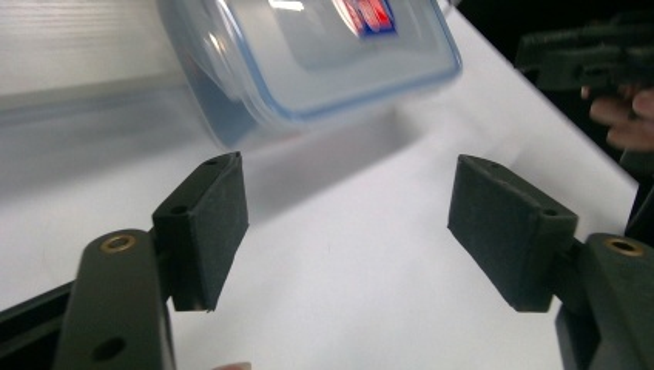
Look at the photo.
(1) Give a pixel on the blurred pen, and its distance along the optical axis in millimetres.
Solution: I can't tell, because I don't see any blurred pen.
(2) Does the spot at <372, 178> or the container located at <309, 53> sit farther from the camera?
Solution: Probably the spot at <372, 178>.
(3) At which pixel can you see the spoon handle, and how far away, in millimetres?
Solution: I'd need a view that shows the spoon handle, and this one doesn't.
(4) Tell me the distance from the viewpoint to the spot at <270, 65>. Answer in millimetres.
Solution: About 145 mm.
